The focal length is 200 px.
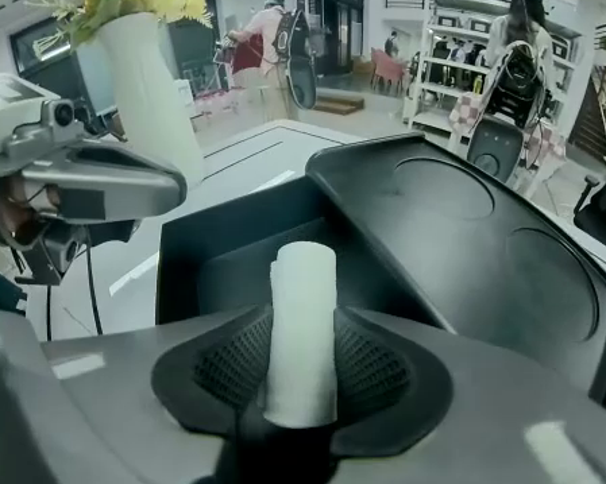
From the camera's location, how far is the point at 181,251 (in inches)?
6.07

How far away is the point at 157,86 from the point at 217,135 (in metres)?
2.951

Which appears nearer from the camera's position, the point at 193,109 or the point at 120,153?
the point at 120,153

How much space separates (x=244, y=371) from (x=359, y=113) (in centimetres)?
382.1

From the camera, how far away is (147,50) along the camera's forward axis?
13.6 centimetres

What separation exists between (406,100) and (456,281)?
3353 mm

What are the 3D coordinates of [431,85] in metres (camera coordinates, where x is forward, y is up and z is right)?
(1.901, 1.985, 1.702)

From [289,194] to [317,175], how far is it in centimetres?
3.4

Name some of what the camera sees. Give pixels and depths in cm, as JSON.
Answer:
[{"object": "white roll", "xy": [303, 330], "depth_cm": 9.0}]

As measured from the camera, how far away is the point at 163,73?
0.170 m

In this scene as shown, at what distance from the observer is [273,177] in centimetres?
28.7

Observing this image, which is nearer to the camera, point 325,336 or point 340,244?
point 325,336

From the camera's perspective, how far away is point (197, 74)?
2818 millimetres

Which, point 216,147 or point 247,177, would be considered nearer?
point 247,177

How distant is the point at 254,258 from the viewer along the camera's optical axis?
0.601ft

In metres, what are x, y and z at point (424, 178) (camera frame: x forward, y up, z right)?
(0.141, 0.048, 0.097)

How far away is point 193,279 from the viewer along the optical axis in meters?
0.166

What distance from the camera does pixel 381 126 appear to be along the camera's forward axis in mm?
2579
